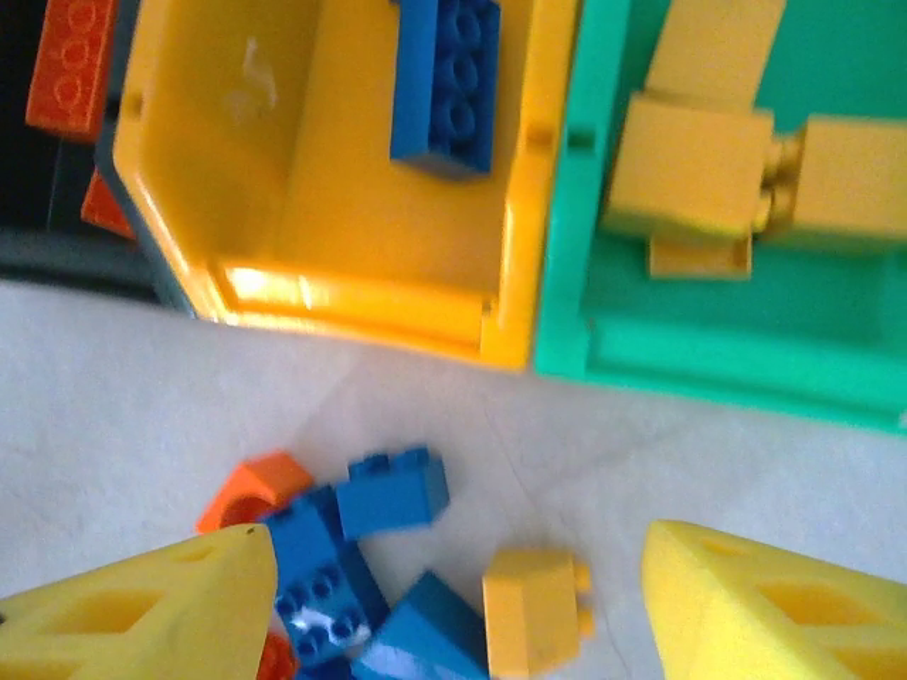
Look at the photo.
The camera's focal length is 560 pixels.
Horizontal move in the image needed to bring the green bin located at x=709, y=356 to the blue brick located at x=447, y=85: left.
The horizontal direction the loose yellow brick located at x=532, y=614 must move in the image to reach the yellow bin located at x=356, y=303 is left.
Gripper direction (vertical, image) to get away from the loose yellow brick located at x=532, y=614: up.
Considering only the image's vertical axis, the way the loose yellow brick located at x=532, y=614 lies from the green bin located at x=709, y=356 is down.
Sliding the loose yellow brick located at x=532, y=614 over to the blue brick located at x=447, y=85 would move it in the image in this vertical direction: up.
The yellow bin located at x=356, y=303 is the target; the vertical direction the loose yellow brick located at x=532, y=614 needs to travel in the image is up.
